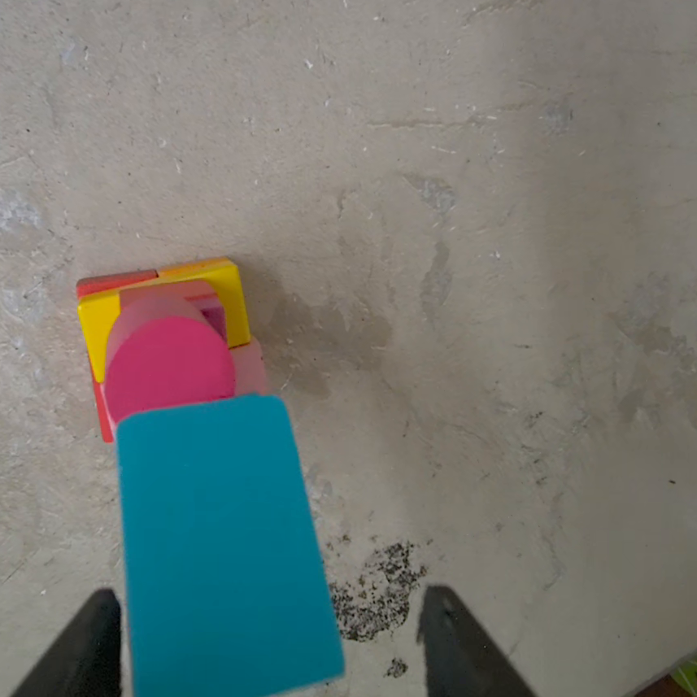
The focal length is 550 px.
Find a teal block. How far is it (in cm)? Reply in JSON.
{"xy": [230, 616], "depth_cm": 8.0}
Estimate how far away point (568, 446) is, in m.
0.296
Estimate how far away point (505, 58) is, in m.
0.244
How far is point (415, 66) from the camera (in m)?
0.234
